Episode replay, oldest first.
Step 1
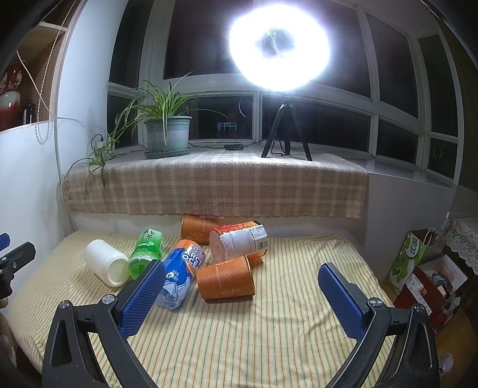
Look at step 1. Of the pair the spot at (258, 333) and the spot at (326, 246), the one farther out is the spot at (326, 246).
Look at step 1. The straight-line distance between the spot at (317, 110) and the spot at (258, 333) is 123.5 centimetres.
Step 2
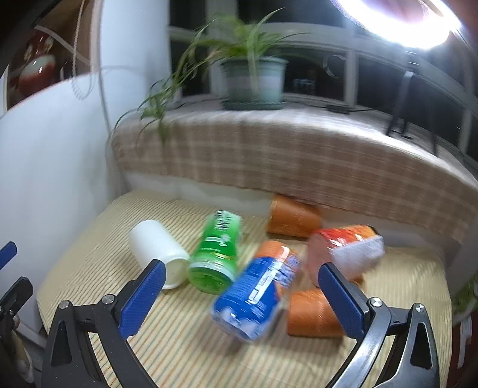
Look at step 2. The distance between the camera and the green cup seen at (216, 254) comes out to 22.7 centimetres.
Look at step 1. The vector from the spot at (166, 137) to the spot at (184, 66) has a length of 87.5 centimetres.
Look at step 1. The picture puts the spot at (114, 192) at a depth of 41.7 centimetres.
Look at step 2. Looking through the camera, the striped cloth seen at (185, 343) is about 18.0 centimetres away.
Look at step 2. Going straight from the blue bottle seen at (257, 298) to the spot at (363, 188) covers 23.3 centimetres.
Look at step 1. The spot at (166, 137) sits 44.9 centimetres from the camera.
